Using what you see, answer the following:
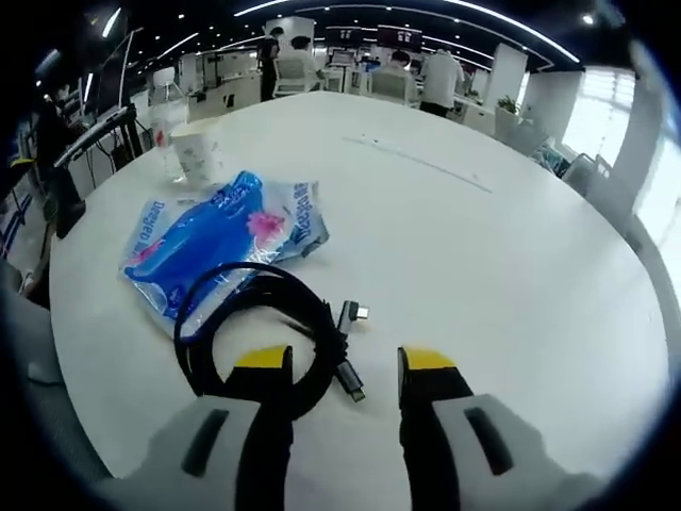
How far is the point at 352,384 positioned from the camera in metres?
0.111

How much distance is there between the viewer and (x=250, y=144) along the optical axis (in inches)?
14.04

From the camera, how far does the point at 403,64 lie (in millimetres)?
1766

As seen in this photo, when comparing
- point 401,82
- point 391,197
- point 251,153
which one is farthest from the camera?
point 401,82

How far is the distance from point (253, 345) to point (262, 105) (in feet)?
2.477

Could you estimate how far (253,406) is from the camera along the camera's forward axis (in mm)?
56

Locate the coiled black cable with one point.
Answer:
(261, 325)

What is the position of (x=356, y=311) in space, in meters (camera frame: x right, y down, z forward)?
(0.008, 0.039, 0.143)

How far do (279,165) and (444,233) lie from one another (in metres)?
0.238

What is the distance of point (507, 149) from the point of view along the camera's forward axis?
612 mm

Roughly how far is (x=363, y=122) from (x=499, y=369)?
551mm

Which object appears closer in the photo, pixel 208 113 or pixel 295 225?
pixel 295 225

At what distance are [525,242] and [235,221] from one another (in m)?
0.344

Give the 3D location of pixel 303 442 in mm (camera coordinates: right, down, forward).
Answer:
(-24, 110, 94)

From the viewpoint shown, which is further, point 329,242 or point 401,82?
point 401,82

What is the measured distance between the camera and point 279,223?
0.578 feet

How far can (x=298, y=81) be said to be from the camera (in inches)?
84.83

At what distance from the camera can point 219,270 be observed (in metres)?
0.137
